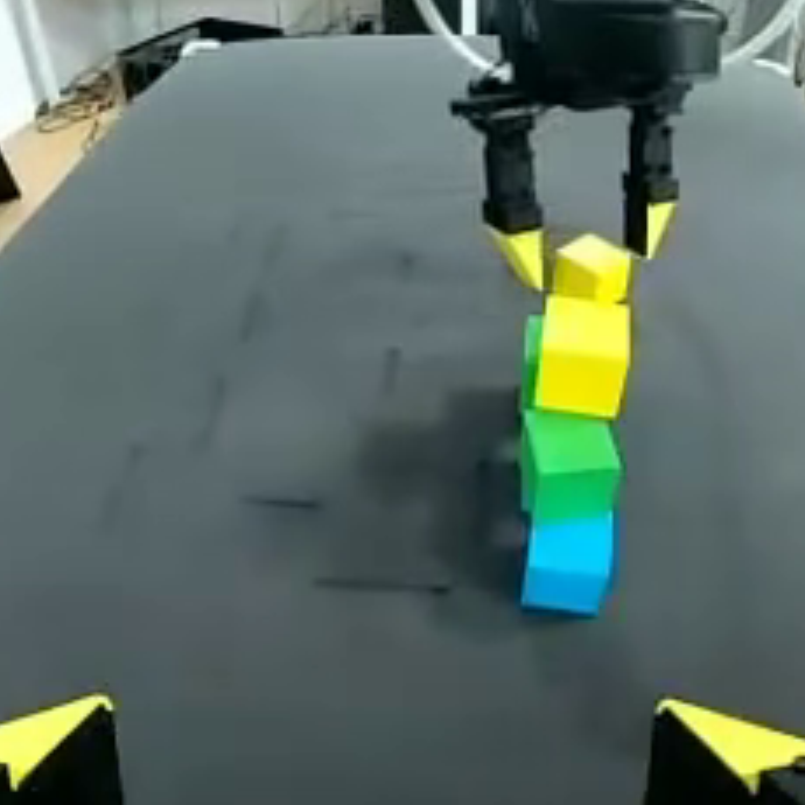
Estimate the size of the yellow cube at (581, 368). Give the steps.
Physical size ≈ 3.9 cm
Edges: (576, 410), (591, 302)
Size in pixels = √((591 - 576)² + (410 - 302)²) = 109 px
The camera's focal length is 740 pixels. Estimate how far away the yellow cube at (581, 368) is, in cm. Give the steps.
Depth = focal length × physical size / size in pixels = 740 × 3.9 / 109 = 26.5 cm
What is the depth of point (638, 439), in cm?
32.8
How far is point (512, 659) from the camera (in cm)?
26.1
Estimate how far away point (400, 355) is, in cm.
37.5
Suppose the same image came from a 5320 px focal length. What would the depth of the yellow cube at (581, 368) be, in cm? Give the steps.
Depth = focal length × physical size / size in pixels = 5320 × 3.9 / 109 = 190.3 cm
